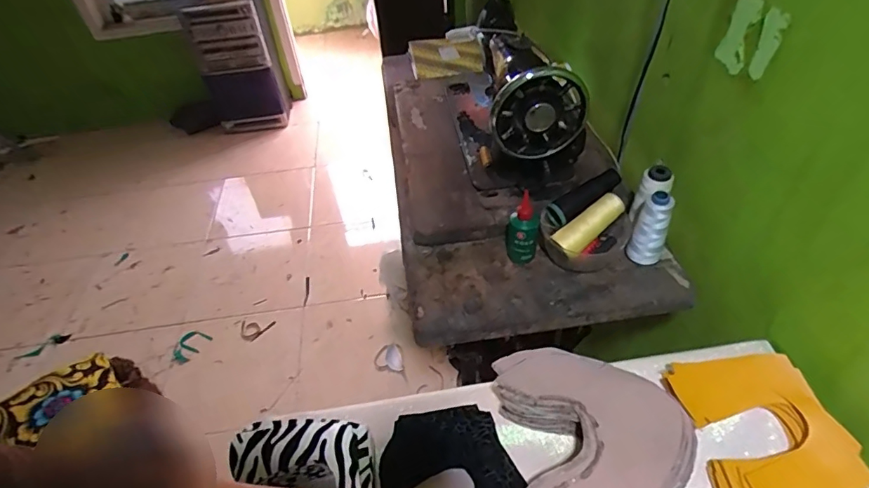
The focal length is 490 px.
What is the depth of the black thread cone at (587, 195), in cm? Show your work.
Endpoints: (546, 221), (618, 171)
True size ≈ 12.6 cm
Apparent size = sqrt((618 - 546)^2 + (221 - 171)^2) = 88 px
Depth = focal length * true size / apparent size = 490 * 12.6 / 88 = 70.2 cm
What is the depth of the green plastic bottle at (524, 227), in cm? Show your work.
Endpoints: (527, 190), (518, 264)
True size ≈ 10.7 cm
Apparent size = sqrt((527 - 518)^2 + (264 - 190)^2) = 75 px
Depth = focal length * true size / apparent size = 490 * 10.7 / 75 = 69.9 cm
